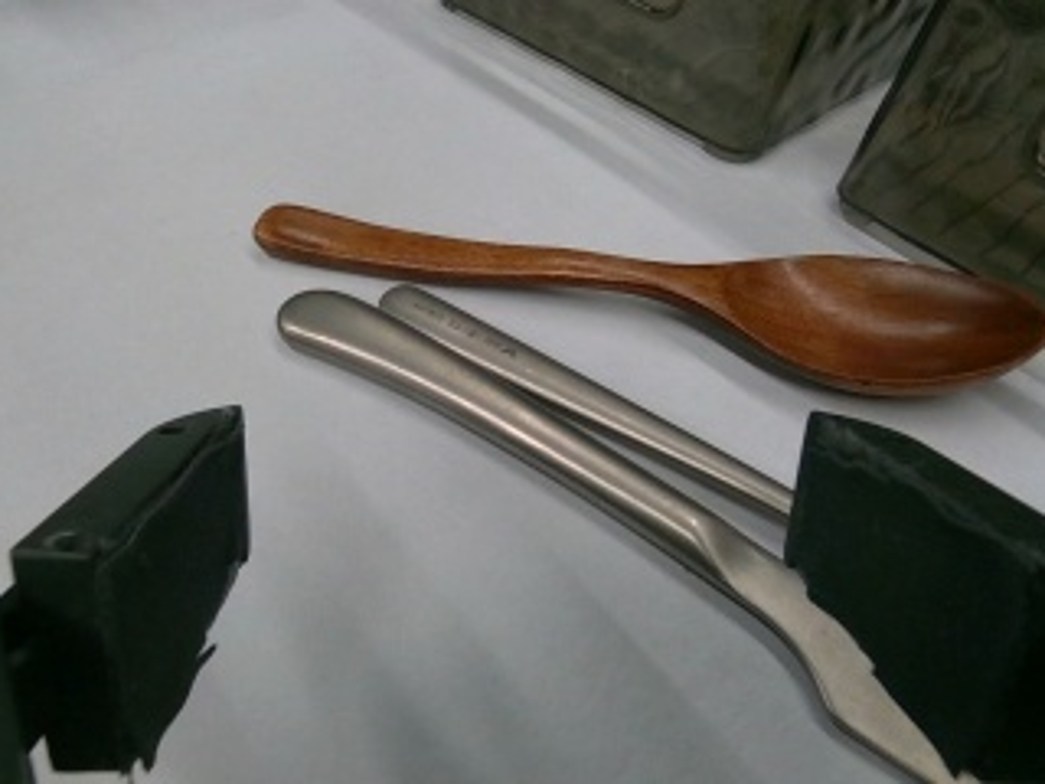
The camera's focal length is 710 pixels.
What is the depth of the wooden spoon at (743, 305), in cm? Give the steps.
True size ≈ 17.9 cm
Endpoints: (256, 224), (1032, 353)
Apparent size = √((1032 - 256)² + (353 - 224)²) = 787 px
Depth = focal length × true size / apparent size = 710 × 17.9 / 787 = 16.1 cm
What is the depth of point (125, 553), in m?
0.063
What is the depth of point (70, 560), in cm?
5.9
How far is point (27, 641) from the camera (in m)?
0.061
